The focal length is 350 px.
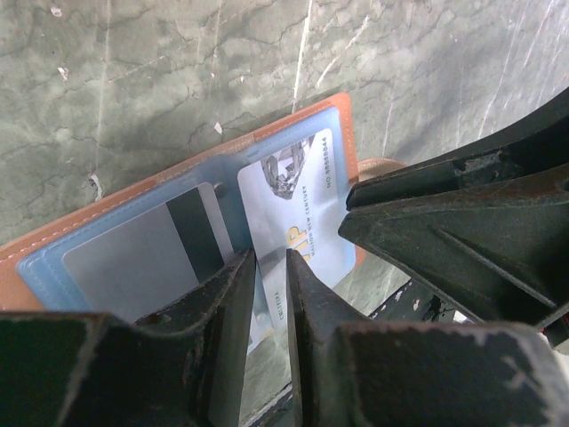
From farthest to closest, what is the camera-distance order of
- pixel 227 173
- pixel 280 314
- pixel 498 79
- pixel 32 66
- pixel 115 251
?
pixel 498 79
pixel 280 314
pixel 227 173
pixel 115 251
pixel 32 66

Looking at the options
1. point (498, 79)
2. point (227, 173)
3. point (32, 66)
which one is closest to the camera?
point (32, 66)

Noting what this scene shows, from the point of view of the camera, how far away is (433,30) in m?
0.207

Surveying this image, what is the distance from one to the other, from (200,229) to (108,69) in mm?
60

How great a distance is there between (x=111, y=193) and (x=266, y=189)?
0.057m

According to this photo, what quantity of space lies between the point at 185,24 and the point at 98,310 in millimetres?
99

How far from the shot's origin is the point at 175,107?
12.0 centimetres

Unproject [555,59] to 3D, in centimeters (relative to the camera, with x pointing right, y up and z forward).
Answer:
(28.8, 16.6, 36.6)

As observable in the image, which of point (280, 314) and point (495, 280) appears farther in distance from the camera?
point (280, 314)

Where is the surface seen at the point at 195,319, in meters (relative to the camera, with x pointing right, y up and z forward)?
(-0.019, -0.022, 0.073)

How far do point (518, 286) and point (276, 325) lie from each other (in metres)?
0.106

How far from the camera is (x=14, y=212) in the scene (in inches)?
3.89

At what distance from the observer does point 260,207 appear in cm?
14.2

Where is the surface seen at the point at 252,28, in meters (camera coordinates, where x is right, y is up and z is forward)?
(-0.012, 0.070, 0.130)

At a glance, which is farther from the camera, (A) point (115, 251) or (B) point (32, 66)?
(A) point (115, 251)

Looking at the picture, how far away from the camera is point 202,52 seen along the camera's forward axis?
0.396ft

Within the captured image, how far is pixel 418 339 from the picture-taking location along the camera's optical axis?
33 mm

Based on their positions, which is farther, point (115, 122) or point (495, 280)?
point (495, 280)

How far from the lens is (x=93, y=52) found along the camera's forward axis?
10.0 cm

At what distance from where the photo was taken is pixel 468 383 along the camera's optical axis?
31 millimetres

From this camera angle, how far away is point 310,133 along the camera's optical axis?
0.495 ft

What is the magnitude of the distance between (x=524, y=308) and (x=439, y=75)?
0.159 meters

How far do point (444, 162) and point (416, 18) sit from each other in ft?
0.330
